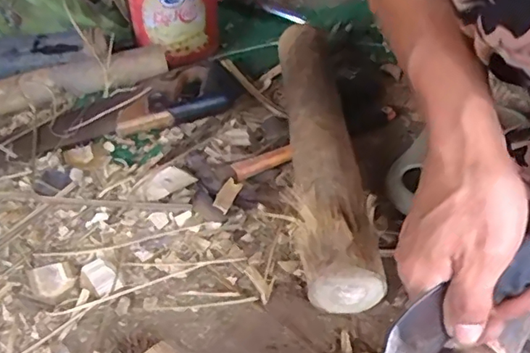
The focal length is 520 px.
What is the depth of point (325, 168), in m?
0.52
